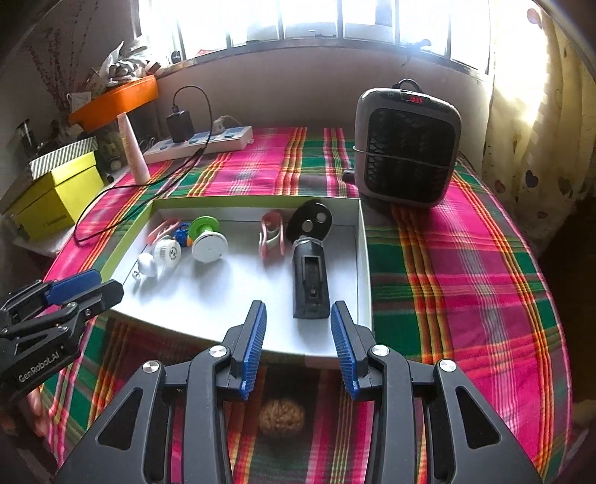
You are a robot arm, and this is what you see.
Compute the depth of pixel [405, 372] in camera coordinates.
Roughly 6.4 centimetres

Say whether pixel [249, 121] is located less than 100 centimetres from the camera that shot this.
Yep

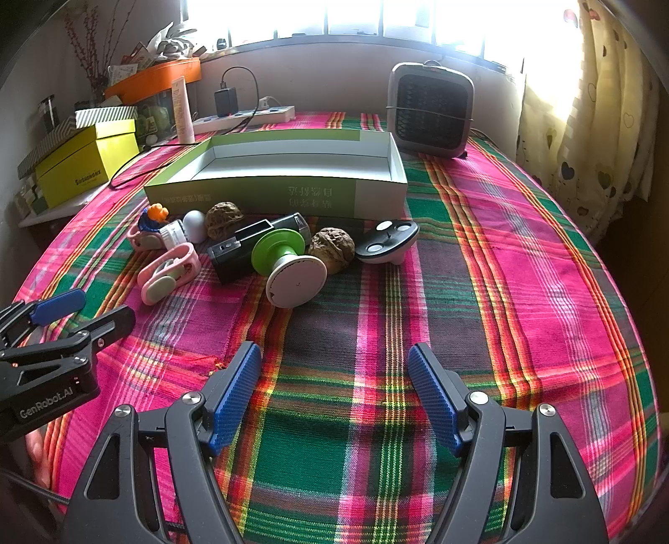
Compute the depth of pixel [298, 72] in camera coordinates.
Roughly 50.9 centimetres

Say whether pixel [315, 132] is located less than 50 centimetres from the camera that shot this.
Yep

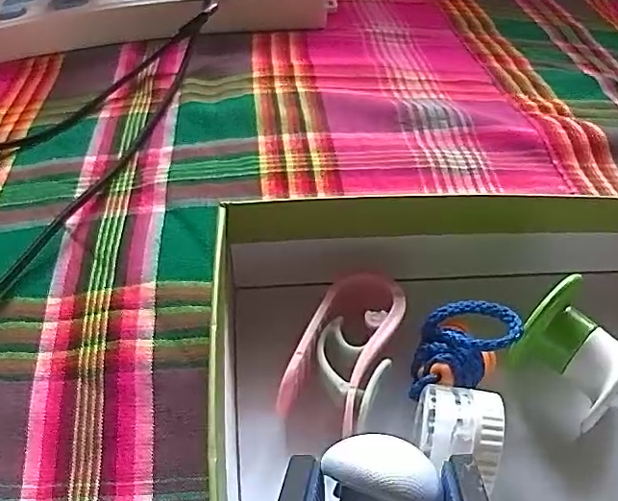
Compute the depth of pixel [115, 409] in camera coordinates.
Roughly 15.6 centimetres

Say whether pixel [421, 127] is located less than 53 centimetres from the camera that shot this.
Yep

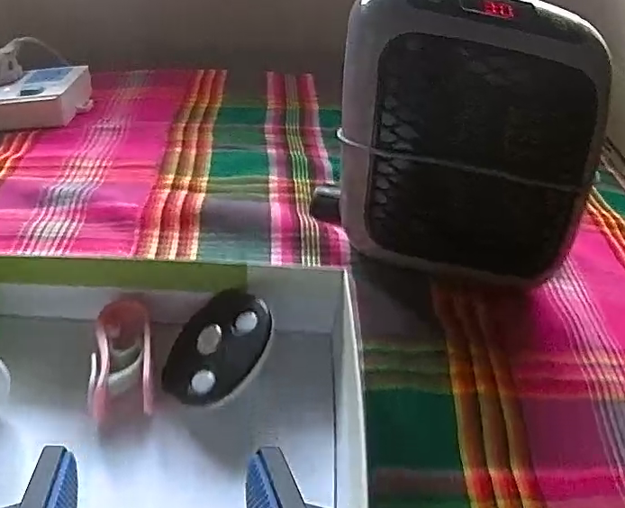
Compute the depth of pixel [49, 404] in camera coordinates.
Roughly 18.3 centimetres

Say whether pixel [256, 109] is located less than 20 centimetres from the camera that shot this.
Nope

